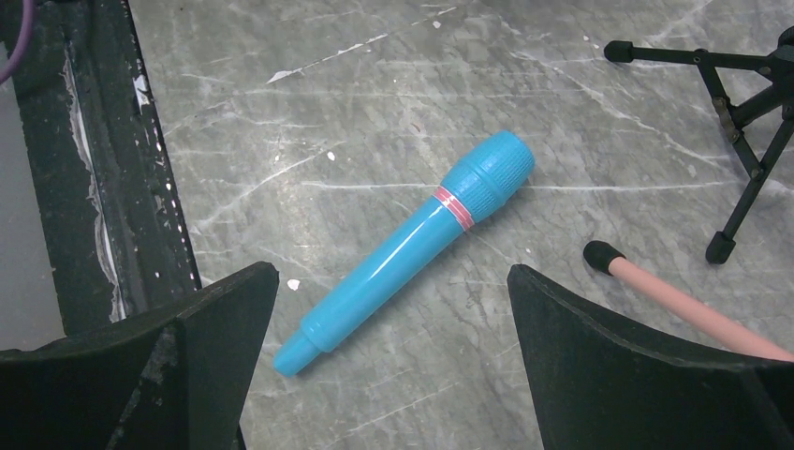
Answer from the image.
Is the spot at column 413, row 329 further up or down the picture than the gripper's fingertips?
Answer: down
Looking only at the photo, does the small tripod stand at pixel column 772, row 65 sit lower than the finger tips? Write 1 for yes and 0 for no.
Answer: 0
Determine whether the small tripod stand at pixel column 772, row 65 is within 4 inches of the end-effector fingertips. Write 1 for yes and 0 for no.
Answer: 0
